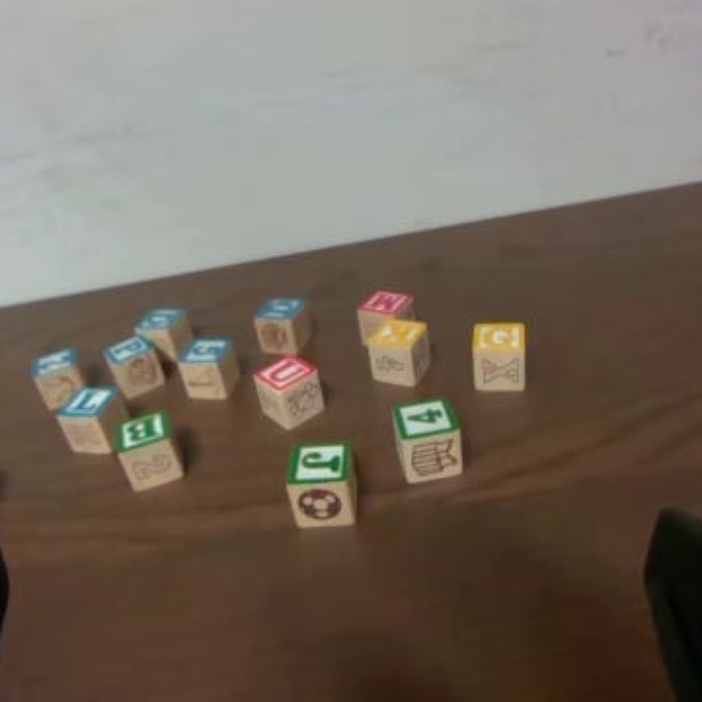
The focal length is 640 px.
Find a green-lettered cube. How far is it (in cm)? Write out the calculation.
Pixel: (322, 486)
Edges: (321, 445), (321, 525)
Size in pixels = 525 − 445 = 80 px
Physical size ≈ 4.0 cm
Depth = focal length × physical size / size in pixels = 640 × 4.0 / 80 = 32.0 cm
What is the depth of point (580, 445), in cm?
33.7
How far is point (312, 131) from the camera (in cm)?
56.8
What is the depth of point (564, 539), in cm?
28.9
